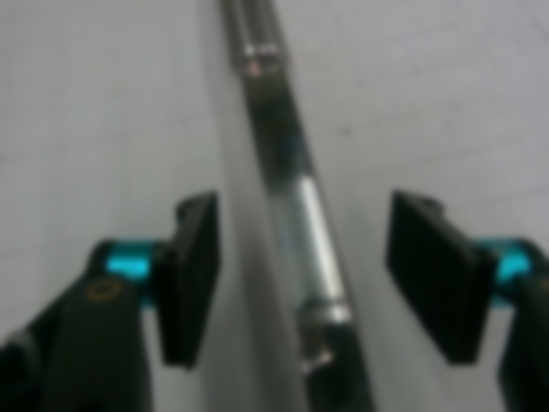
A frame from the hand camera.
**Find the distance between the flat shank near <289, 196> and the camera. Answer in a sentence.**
The flat shank near <289, 196> lies at roughly 0.125 meters from the camera.

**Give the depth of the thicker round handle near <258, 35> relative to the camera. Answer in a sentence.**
In this image, the depth of the thicker round handle near <258, 35> is roughly 0.149 meters.

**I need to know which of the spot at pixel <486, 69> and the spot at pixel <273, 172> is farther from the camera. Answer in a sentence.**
Measured from the camera, the farther of the spot at pixel <486, 69> and the spot at pixel <273, 172> is the spot at pixel <486, 69>.

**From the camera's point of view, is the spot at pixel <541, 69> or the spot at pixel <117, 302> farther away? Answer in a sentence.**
Between the spot at pixel <117, 302> and the spot at pixel <541, 69>, the greater distance from the camera belongs to the spot at pixel <541, 69>.

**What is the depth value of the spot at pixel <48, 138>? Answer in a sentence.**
The distance between the lens and the spot at pixel <48, 138> is 0.145 meters.

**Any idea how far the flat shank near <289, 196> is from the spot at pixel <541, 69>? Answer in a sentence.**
A string stretched from the flat shank near <289, 196> to the spot at pixel <541, 69> would measure 0.114 meters.

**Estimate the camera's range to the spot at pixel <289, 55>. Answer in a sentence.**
The scene depth at the spot at pixel <289, 55> is 0.154 meters.

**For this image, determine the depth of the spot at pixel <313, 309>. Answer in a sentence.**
Relative to the camera, the spot at pixel <313, 309> sits at a depth of 0.110 meters.

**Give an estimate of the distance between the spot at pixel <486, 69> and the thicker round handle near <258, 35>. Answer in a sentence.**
Measured point to point, the spot at pixel <486, 69> and the thicker round handle near <258, 35> are 0.092 meters apart.

